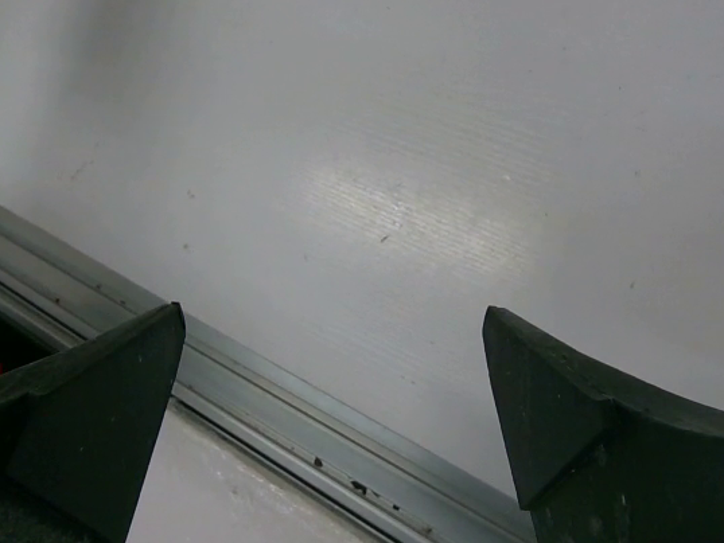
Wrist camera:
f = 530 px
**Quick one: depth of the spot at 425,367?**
Depth: 32.8 cm.

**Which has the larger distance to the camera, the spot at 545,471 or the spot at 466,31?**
The spot at 466,31 sits farther back.

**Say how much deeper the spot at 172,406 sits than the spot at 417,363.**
That's about 6.5 cm.

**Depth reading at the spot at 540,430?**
10.6 cm.

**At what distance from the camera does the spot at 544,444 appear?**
It's about 10.5 cm away.

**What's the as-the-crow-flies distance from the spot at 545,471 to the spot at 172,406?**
Straight line: 34.7 cm.

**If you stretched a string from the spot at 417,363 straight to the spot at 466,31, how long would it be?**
~21.4 cm

